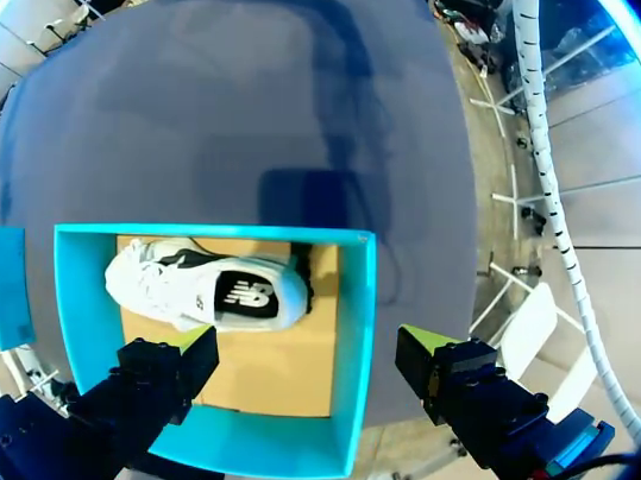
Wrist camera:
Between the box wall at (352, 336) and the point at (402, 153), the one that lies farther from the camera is the point at (402, 153).
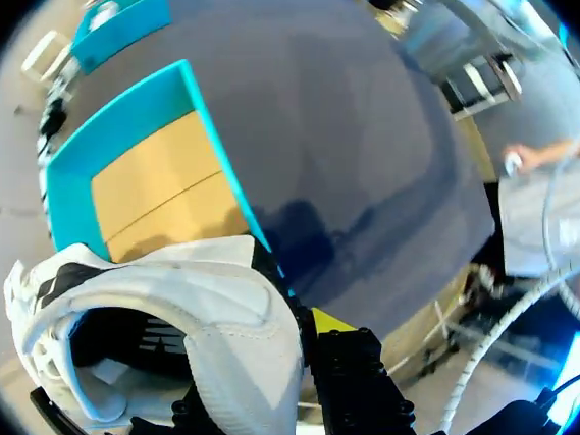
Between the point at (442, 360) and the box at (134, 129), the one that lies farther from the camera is the point at (442, 360).
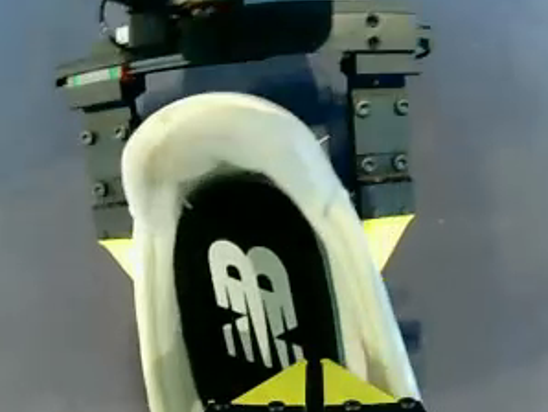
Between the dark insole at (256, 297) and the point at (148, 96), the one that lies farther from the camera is the point at (148, 96).
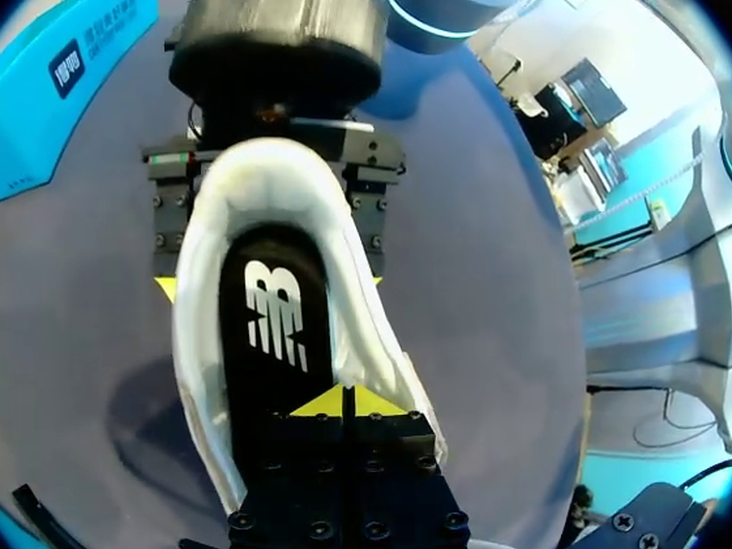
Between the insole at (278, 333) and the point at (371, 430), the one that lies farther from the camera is the insole at (278, 333).
